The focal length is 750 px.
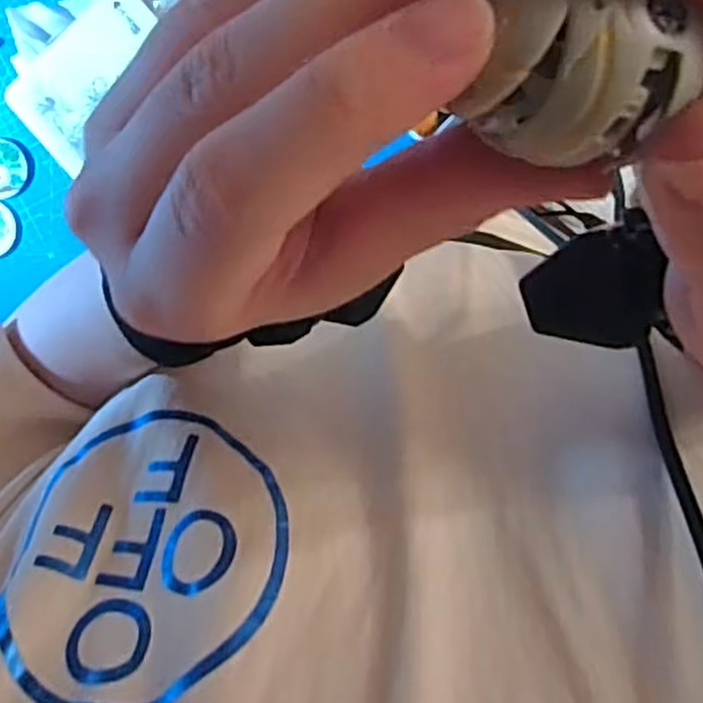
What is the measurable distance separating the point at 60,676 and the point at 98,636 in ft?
0.04

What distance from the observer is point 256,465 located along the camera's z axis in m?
0.26

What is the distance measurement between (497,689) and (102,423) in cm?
14.6

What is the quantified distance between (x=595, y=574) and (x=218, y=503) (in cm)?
11.2

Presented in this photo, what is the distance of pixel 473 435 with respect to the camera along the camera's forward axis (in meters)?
0.30

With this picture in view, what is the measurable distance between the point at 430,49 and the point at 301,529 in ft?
0.61

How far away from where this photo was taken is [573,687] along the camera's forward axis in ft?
0.76

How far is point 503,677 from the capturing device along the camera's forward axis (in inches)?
9.14

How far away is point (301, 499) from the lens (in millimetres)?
257

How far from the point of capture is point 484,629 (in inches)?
9.52

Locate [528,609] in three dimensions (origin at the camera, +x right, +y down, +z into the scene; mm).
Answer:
(46, 68, 247)

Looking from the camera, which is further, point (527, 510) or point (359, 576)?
point (527, 510)

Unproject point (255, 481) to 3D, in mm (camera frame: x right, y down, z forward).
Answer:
(-33, 38, 253)

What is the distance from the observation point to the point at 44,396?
12.40 inches

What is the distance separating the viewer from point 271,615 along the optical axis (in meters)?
0.23

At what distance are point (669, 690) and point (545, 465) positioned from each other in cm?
7.3

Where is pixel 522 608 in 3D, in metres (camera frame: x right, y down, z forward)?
(0.045, 0.068, 0.247)

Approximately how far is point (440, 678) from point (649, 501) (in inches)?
3.51

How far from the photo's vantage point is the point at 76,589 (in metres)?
0.23
